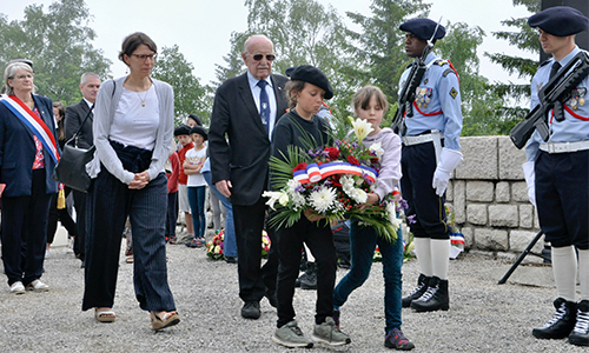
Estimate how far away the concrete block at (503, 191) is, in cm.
766.0
